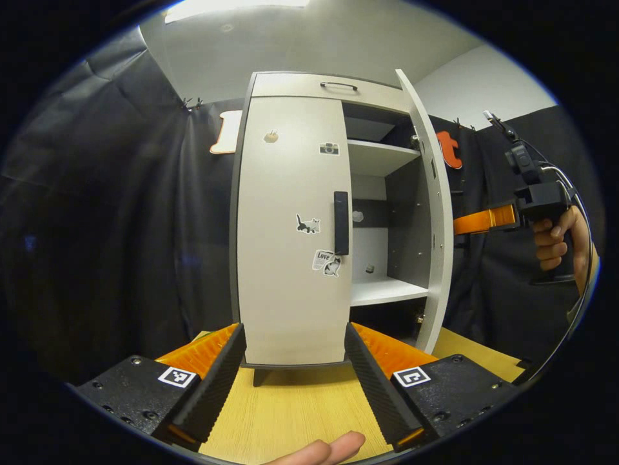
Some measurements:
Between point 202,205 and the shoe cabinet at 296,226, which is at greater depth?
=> My answer is point 202,205.
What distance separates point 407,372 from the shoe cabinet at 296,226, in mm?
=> It's about 371 mm.
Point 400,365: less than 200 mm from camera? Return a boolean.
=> True
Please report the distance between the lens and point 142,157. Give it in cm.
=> The depth is 50.4 cm.
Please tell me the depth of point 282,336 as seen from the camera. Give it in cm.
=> About 41.0 cm.
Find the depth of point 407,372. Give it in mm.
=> Around 66 mm.
